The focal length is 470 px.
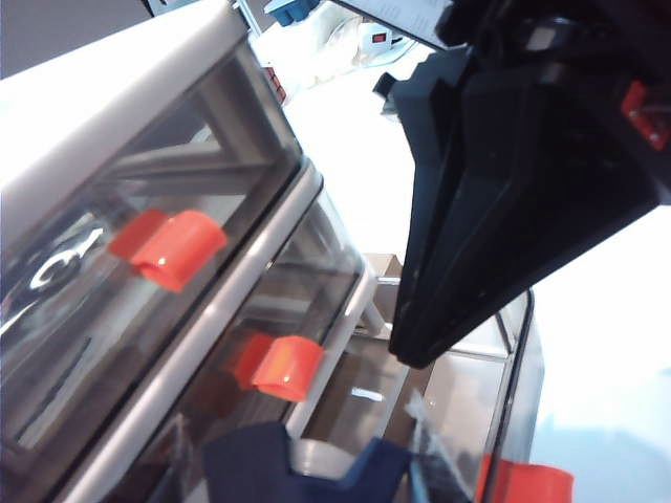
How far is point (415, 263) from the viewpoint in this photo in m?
0.140

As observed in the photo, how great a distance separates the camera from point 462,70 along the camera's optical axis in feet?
0.457

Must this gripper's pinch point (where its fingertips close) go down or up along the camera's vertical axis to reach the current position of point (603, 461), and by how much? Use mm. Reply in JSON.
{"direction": "down", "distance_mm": 66}

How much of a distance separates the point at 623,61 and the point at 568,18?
0.021 meters

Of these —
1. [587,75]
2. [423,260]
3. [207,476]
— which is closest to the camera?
[207,476]

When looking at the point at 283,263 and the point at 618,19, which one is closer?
the point at 618,19

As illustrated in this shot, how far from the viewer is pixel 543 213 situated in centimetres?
13.6

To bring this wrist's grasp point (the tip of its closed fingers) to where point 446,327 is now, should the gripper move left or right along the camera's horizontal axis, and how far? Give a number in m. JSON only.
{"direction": "right", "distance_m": 0.039}

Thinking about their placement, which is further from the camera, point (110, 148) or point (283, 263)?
point (283, 263)

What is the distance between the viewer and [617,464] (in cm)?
23.5

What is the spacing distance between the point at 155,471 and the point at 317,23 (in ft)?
2.518

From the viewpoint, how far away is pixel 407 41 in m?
0.738

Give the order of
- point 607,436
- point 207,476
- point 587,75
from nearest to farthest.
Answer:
point 207,476 < point 587,75 < point 607,436

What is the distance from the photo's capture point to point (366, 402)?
0.197 m

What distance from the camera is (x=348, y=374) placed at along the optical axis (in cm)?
19.4

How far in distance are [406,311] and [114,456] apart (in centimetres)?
8.3

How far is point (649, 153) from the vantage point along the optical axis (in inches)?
4.49

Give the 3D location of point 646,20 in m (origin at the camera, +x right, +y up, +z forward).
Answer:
(0.066, 0.051, 0.104)

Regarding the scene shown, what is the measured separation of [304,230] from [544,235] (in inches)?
2.95

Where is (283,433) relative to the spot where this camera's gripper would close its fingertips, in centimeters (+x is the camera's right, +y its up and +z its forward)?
(-0.3, 0.0, 0.5)

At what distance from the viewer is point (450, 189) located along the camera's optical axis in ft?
0.470

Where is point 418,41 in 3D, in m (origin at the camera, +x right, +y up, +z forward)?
(0.087, 0.246, 0.556)

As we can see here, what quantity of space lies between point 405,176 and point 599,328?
0.251 m

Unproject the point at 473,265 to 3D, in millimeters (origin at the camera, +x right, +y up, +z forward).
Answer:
(35, -3, 130)

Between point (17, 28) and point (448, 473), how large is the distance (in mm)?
632

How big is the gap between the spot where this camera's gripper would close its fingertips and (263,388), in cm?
4.1

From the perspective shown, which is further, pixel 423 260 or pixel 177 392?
pixel 423 260
